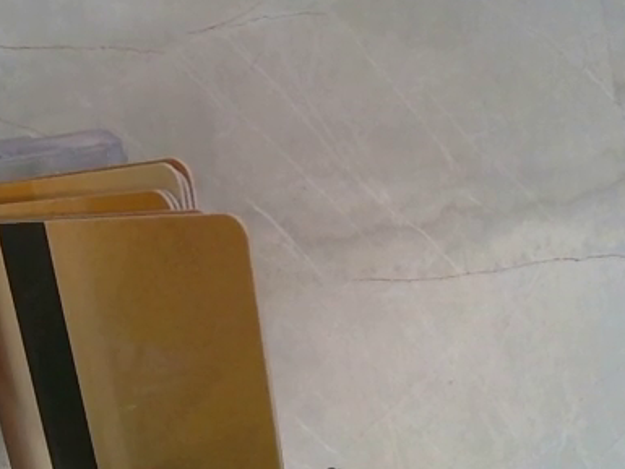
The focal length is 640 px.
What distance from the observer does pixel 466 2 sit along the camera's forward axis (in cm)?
16.2

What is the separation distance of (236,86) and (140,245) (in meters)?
0.08

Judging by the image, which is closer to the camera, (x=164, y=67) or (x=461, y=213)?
(x=164, y=67)

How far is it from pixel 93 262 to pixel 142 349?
0.54 inches

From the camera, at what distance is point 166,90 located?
0.15m

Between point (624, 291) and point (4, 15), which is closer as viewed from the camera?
point (4, 15)

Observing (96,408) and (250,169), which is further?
(250,169)

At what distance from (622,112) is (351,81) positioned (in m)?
0.07

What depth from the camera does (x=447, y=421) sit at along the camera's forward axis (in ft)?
0.59

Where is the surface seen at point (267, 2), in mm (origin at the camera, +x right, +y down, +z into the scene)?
(-11, -54, 151)

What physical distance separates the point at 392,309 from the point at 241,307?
100 millimetres

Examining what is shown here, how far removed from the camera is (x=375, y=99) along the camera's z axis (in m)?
0.16

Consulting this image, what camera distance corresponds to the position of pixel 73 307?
0.294 ft

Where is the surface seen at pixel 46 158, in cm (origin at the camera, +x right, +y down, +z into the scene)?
(-6.2, -1.8, 14.3)

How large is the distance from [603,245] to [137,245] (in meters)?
0.14

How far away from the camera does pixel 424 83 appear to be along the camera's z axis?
16.3 centimetres

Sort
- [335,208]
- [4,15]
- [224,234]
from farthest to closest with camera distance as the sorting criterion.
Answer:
[335,208] → [4,15] → [224,234]

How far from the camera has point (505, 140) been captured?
17.0 centimetres

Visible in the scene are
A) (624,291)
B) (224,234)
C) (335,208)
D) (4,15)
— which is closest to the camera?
(224,234)

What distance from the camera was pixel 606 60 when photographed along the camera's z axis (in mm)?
174

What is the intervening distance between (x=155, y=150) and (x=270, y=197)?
30 mm

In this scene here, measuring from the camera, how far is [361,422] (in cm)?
17.3

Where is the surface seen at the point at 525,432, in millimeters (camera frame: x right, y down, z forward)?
(59, 56, 185)
